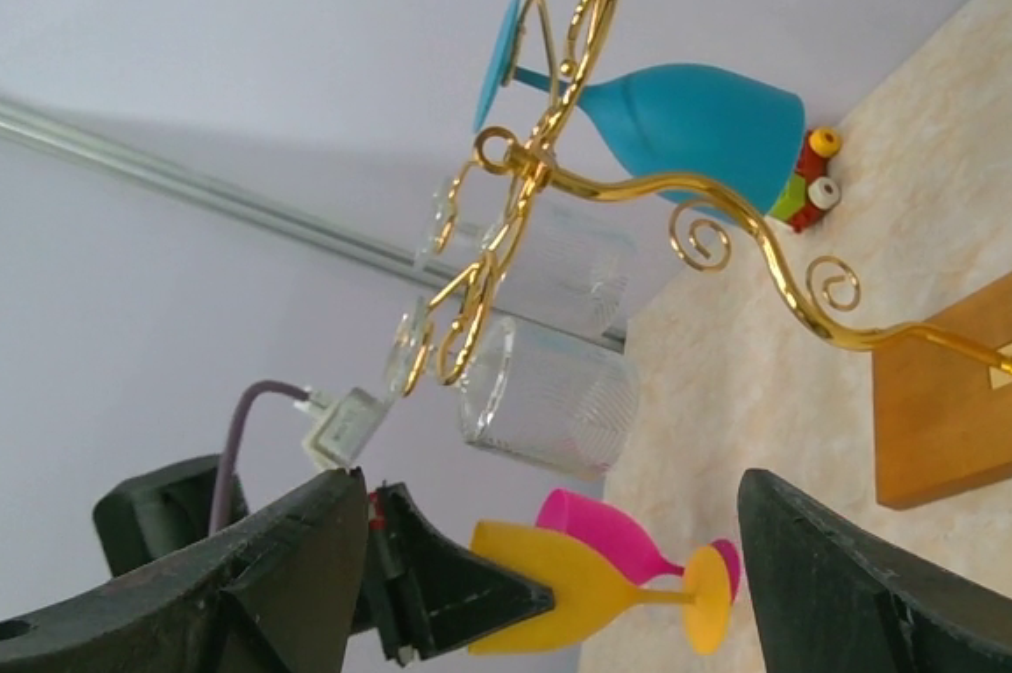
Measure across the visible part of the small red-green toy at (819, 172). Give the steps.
Real size ≈ 10.1 cm
Edges: (793, 228), (838, 135)
Size in the image = sqrt((838 - 793)^2 + (228 - 135)^2) = 103 px
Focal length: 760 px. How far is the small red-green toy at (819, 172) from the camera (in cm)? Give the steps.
Depth = focal length * real size / size in the image = 760 * 10.1 / 103 = 74.5 cm
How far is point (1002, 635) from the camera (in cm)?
7.2
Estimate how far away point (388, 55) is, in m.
0.760
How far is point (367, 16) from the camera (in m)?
0.723
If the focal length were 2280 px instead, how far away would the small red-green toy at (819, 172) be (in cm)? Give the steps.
Depth = focal length * real size / size in the image = 2280 * 10.1 / 103 = 223.6 cm
